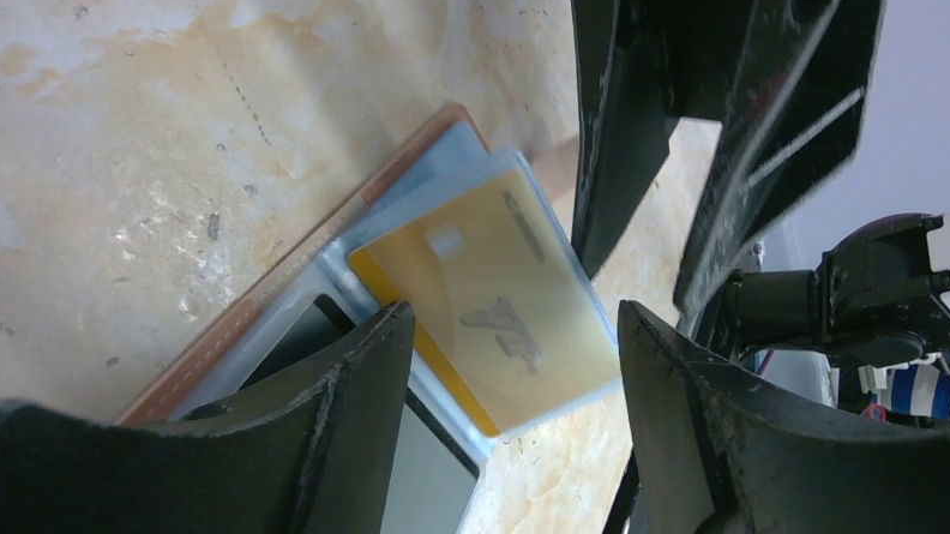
Q: What's the distance from the claw tips to the gold card?
A: ~0.007 m
